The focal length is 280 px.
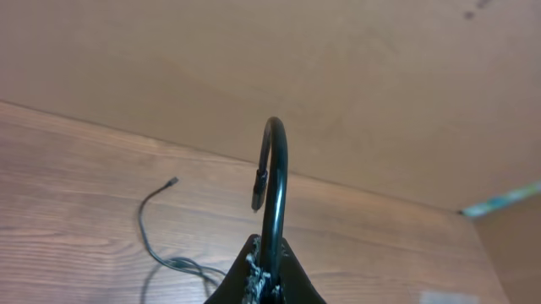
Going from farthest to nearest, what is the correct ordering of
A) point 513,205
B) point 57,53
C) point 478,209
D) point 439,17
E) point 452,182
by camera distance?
point 478,209, point 513,205, point 452,182, point 57,53, point 439,17

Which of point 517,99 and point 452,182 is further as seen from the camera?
point 452,182

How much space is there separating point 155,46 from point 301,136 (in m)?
0.368

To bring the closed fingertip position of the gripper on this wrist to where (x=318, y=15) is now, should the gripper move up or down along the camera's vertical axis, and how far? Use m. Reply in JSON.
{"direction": "up", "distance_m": 0.257}

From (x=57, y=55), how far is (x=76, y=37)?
0.064 metres

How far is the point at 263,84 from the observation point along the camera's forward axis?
0.553 metres

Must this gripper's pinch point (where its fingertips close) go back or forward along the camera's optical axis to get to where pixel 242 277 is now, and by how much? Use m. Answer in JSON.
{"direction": "back", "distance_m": 0.031}

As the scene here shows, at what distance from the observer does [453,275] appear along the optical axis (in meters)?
0.820

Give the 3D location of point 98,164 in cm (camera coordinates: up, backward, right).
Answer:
(-2.5, -58.7, -37.2)

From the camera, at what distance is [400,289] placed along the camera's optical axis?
71.6 centimetres

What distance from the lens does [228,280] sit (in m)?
0.063

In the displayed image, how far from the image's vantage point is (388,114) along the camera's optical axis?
0.616 meters

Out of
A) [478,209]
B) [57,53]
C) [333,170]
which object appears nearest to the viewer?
[57,53]

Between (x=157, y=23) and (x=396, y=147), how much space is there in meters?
0.607

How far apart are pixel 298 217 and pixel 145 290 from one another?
38.2cm

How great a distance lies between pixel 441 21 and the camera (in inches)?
17.77

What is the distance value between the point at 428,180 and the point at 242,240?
23.38 inches

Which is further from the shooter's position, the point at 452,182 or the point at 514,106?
the point at 452,182

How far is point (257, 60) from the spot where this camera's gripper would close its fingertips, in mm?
463

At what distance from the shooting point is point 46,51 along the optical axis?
1.625 feet

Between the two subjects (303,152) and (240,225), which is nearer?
(240,225)

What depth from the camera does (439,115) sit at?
2.029ft

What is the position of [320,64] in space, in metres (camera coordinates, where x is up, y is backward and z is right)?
(0.166, -0.518, 0.093)

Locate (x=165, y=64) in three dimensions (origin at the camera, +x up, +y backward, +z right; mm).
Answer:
(166, -517, -200)

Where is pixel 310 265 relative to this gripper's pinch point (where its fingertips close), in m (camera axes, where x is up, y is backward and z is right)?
(-0.236, -0.557, 0.094)

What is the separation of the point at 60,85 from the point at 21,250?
317 millimetres

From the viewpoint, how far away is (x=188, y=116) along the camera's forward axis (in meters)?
0.622
